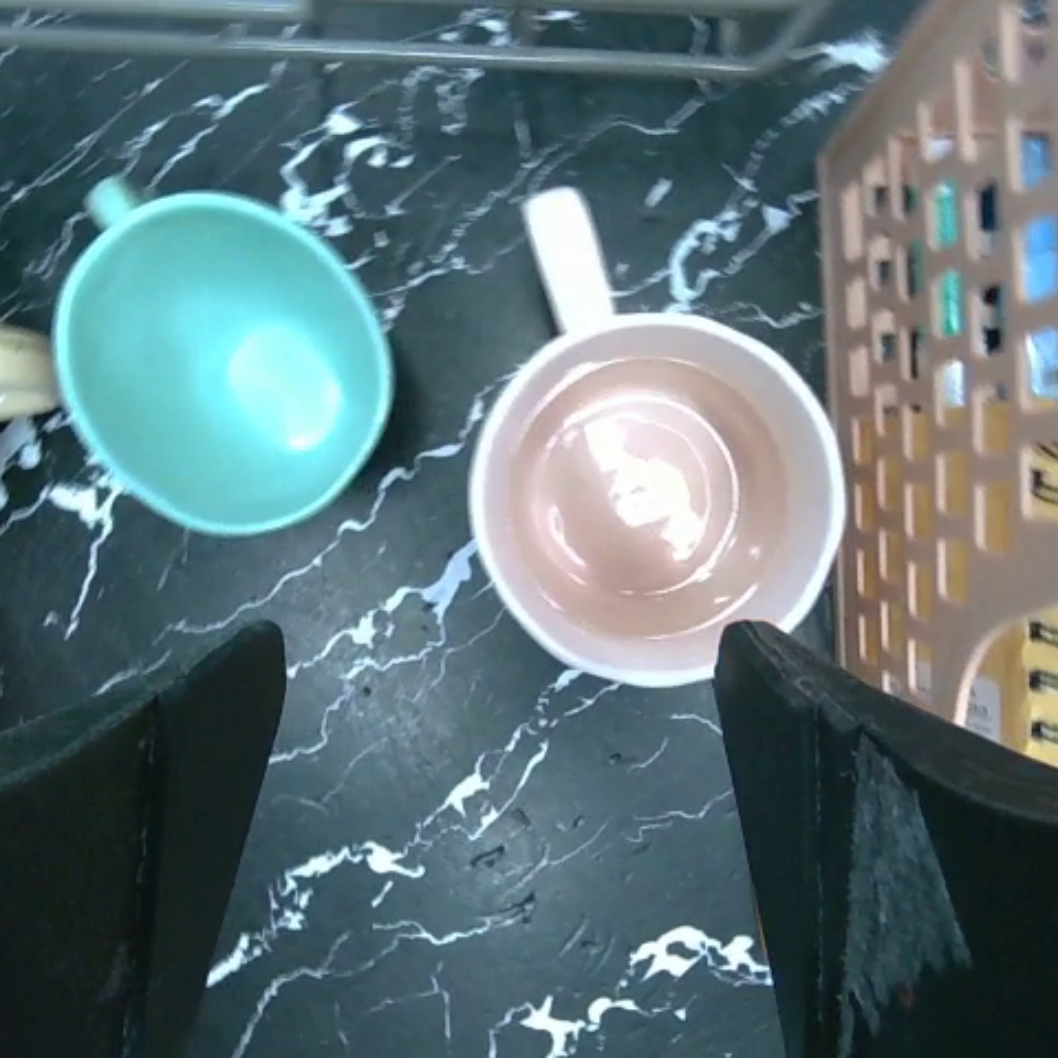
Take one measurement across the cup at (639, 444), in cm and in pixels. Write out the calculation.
Real span ~ 8.4 cm
Opposite edges: (489, 413), (843, 486)
Span in the image = sqrt((843 - 489)**2 + (486 - 413)**2) = 361 px
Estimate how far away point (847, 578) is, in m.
0.28
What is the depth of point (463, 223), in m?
0.29
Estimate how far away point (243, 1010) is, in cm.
30.9
